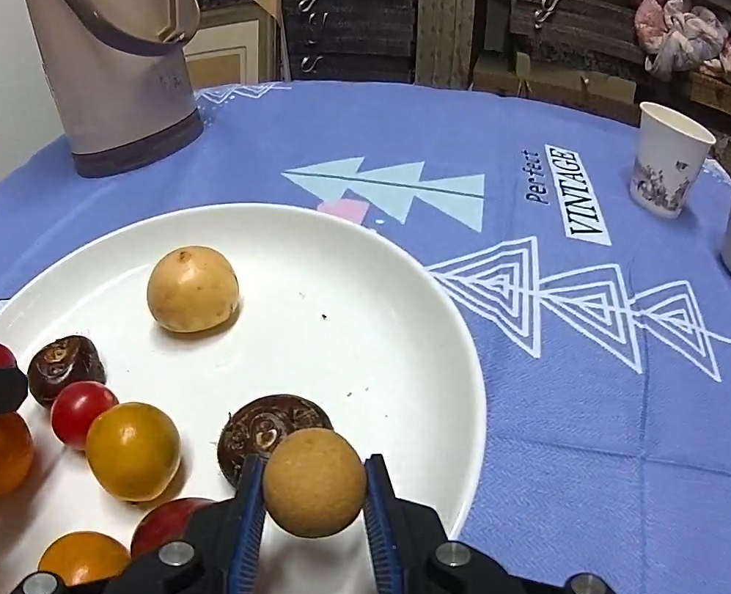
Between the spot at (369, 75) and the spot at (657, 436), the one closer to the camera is the spot at (657, 436).
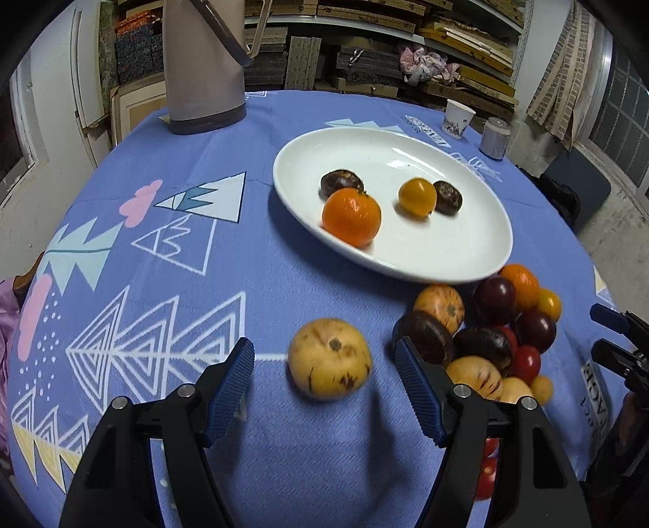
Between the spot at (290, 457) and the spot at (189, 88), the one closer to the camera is the spot at (290, 457).
